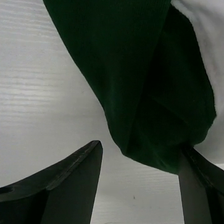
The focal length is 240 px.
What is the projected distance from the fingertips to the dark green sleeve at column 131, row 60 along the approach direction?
0.026 m
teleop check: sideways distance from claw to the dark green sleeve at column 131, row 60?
0.003 m to the left
